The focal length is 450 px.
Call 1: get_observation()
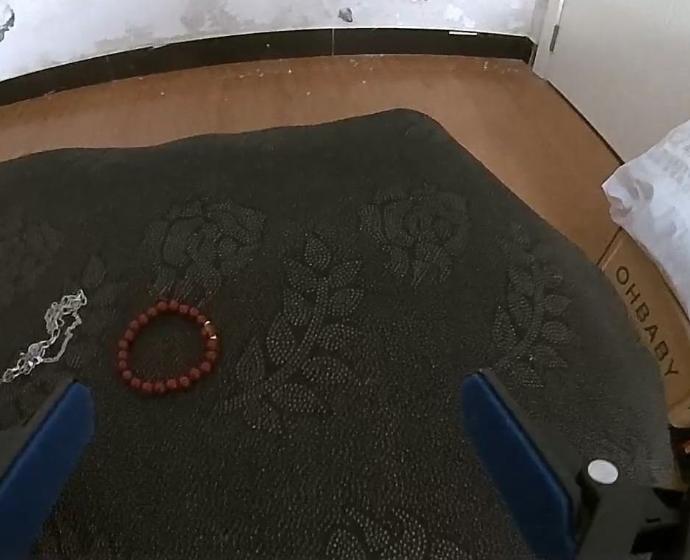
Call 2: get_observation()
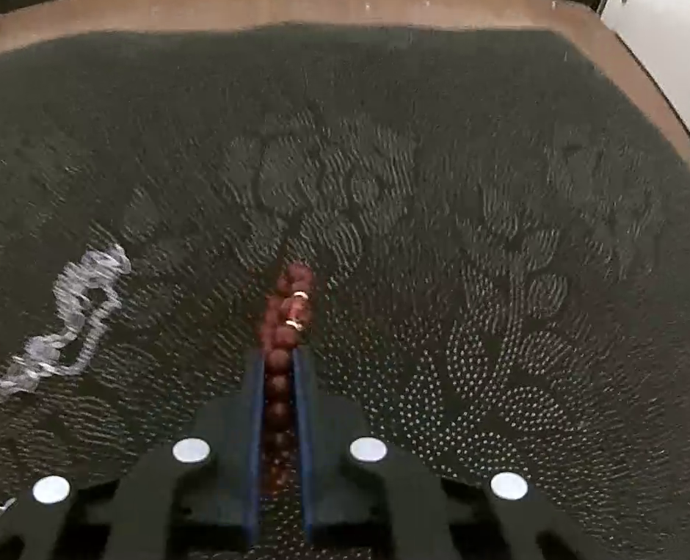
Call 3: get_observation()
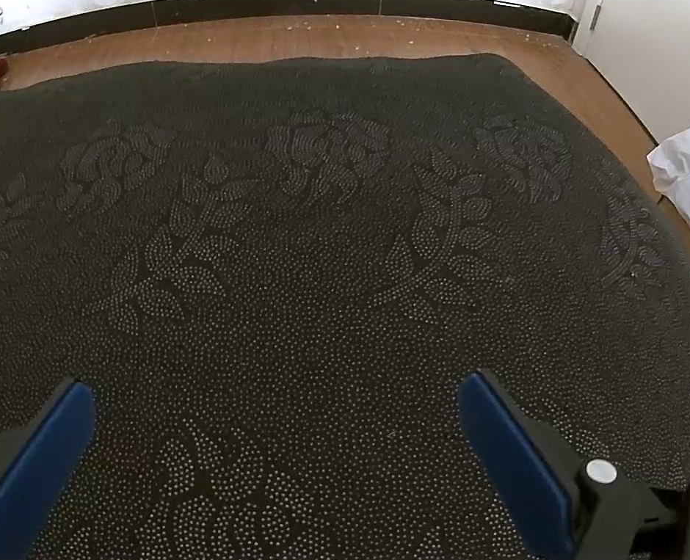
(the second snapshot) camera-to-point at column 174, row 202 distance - 18.8 centimetres.
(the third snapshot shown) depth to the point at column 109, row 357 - 21.9 centimetres.
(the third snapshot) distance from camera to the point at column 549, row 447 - 7.8 centimetres.
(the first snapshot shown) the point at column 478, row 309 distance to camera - 30.0 centimetres.
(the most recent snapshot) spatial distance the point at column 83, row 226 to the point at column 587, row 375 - 33.6 centimetres.
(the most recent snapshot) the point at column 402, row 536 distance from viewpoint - 18.6 centimetres.
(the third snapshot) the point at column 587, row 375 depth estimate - 23.8 centimetres.
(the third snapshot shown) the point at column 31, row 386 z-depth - 20.1 centimetres.
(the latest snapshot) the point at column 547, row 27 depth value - 148.0 centimetres.
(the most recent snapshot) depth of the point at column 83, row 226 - 26.5 centimetres.
